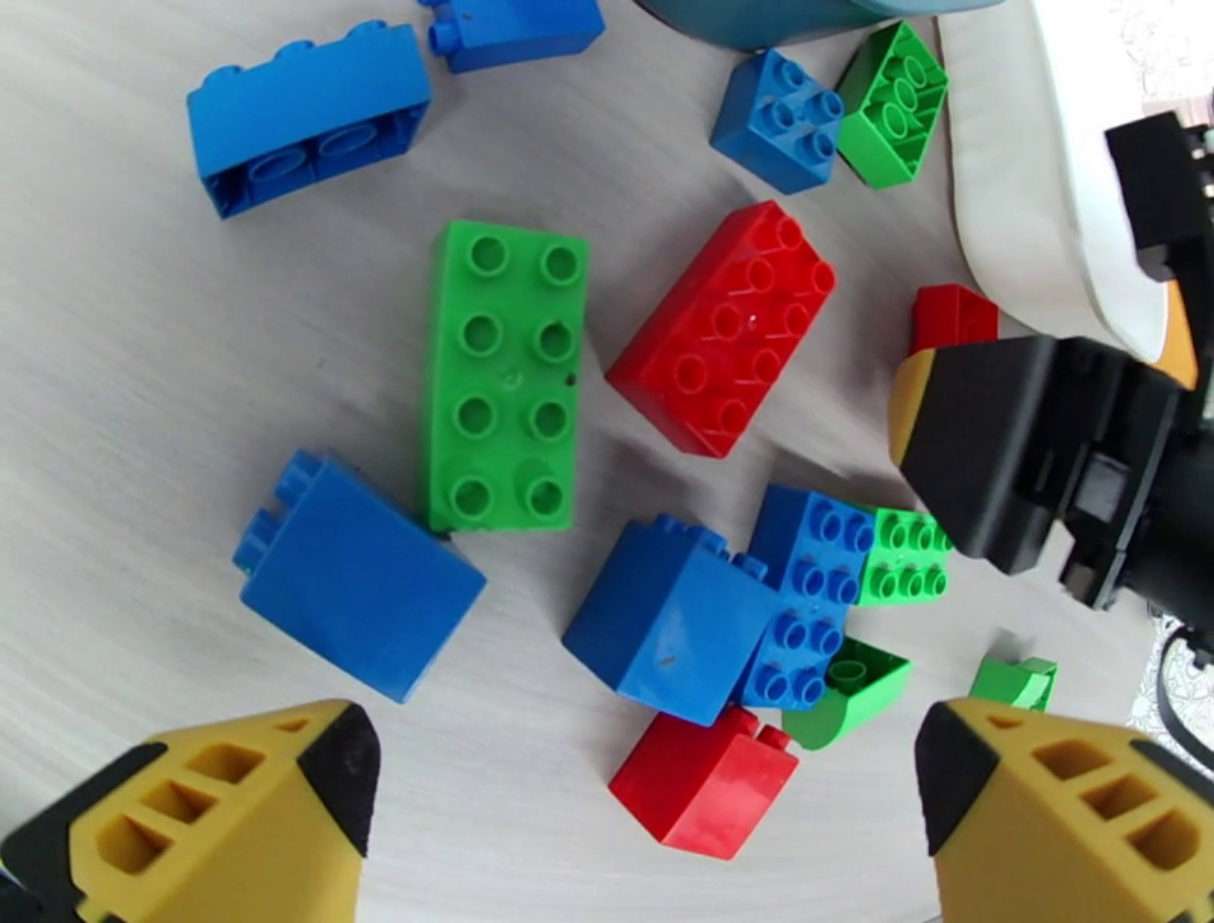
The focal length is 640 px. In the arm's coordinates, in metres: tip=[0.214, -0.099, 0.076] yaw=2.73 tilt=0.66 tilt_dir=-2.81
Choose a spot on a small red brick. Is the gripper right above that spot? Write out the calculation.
Small red brick: at (704, 782)
Where the gripper would land: (488, 632)
Gap right in the picture: about 0.046 m
Gap up in the picture: about -0.042 m
Picture right, in the arm's axes = (cos(yaw), sin(yaw)) = (cos(2.73), sin(2.73)) = (-0.916, 0.400)
Picture up, in the arm's axes = (-sin(yaw), cos(yaw)) = (-0.400, -0.916)
Move = gap right * picture right + gap up * picture up = 0.046 * (-0.916, 0.400) + (-0.042) * (-0.400, -0.916) = (-0.025, 0.057) m
Target = tip + move = (0.214, -0.099) + (-0.025, 0.057) = (0.189, -0.042) m
Distance to move = sqrt((-0.025)^2 + 0.057^2) = 0.062 m
Lined up (within 0.02 m)? 0.062 >= 0.02, so no
